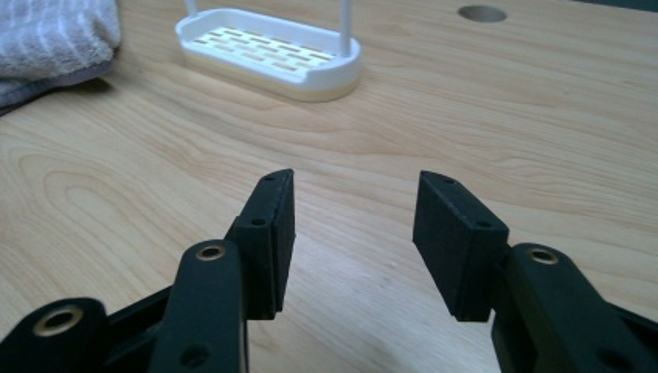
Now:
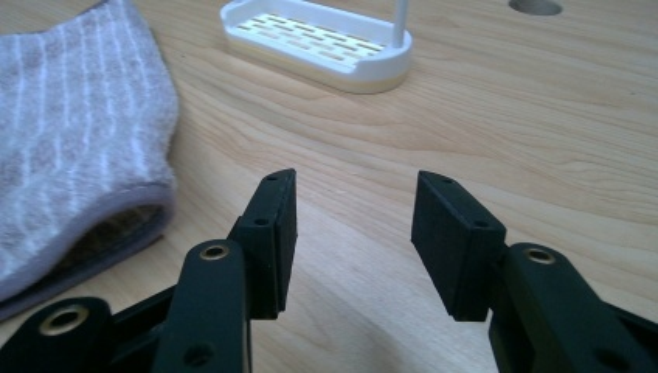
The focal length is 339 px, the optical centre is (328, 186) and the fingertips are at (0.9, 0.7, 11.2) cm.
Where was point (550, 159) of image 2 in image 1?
[488, 157]
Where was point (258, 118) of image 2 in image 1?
[212, 130]
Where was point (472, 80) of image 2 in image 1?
[420, 85]
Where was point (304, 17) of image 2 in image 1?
[260, 30]
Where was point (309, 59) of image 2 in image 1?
[262, 71]
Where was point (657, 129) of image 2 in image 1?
[584, 126]
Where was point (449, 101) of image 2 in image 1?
[397, 106]
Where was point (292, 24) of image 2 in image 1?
[248, 36]
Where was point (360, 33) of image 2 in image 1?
[314, 44]
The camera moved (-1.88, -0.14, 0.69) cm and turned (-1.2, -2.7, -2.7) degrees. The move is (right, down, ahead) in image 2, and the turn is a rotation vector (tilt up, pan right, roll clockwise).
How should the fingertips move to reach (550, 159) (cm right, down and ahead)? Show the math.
In image 1: (488, 157)
Lens distortion: small
Without the rotation = (488, 157) rotated by (1.2, 2.7, 2.7) degrees = (510, 157)
Parallax in x = 510 - 550 = -40 px
Pixels from centre = 510 - 328 = 182 px
Depth = (focal length · move right - pixels from centre · move ahead) / parallax = (339 · (-1.88) - 182 · 0.69) / (-40) = (-637.32 - 125.58) / (-40) = -762.9 / (-40) = 19.1 cm
Right of the camera = (x - centre x) · depth / focal length = (550 - 328) · 19.1 / 339 = 12.5 cm
Down from the camera = (y - centre y) · depth / focal length = (159 - 186) · 19.1 / 339 = -1.5 cm
From the fingertips = (right, down, depth) - fingertips = (12.5, -1.5, 19.1) - (0.9, 0.7, 11.2) = (11.6, -2.2, 7.9) cm
Is that point where the fingertips would close? no
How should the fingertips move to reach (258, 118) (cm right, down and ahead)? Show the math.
In image 1: (212, 130)
Lens distortion: small
Without the rotation = (212, 130) rotated by (1.2, 2.7, 2.7) degrees = (232, 119)
Parallax in x = 232 - 258 = -26 px
Pixels from centre = 232 - 328 = -96 px
Depth = (focal length · move right - pixels from centre · move ahead) / parallax = (339 · (-1.88) - (-96) · 0.69) / (-26) = (-637.32 - (-66.24)) / (-26) = -571.08 / (-26) = 22.0 cm
Right of the camera = (x - centre x) · depth / focal length = (258 - 328) · 22.0 / 339 = -4.5 cm
Down from the camera = (y - centre y) · depth / focal length = (118 - 186) · 22.0 / 339 = -4.4 cm
From the fingertips = (right, down, depth) - fingertips = (-4.5, -4.4, 22.0) - (0.9, 0.7, 11.2) = (-5.4, -5.1, 10.8) cm
Is that point where the fingertips would close? no
